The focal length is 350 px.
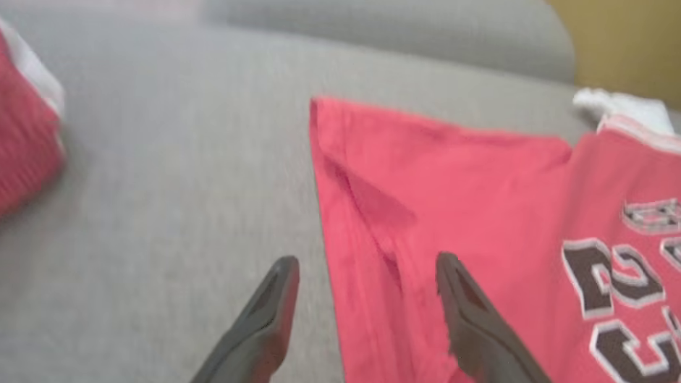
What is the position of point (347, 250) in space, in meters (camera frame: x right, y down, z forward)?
(0.003, 0.029, 0.172)

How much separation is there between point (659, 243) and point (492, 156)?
0.13 metres

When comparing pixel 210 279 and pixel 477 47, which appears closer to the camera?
pixel 210 279

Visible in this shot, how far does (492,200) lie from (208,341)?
6.73 inches

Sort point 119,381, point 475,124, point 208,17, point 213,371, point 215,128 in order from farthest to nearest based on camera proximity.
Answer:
point 208,17, point 475,124, point 215,128, point 119,381, point 213,371

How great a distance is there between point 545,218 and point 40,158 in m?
0.25

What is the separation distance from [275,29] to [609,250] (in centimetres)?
41.5

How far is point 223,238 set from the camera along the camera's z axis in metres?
0.17

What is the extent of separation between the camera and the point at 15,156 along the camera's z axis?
0.480 ft

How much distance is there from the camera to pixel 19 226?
0.16 metres

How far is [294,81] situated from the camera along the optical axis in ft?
0.85

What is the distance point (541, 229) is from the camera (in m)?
0.18

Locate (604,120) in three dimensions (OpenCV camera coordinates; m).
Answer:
(0.228, -0.062, 0.294)

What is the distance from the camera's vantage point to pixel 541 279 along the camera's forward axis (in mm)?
165

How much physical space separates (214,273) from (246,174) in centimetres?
5.9

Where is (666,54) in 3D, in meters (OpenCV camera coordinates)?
(0.480, -0.205, 0.495)

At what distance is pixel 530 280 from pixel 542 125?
18.2cm

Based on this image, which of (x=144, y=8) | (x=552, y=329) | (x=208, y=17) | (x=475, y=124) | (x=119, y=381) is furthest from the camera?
(x=144, y=8)

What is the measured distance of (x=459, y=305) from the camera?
0.262ft

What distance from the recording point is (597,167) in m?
0.23

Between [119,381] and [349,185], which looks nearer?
[119,381]

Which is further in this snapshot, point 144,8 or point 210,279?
point 144,8

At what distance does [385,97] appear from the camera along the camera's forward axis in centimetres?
27.0
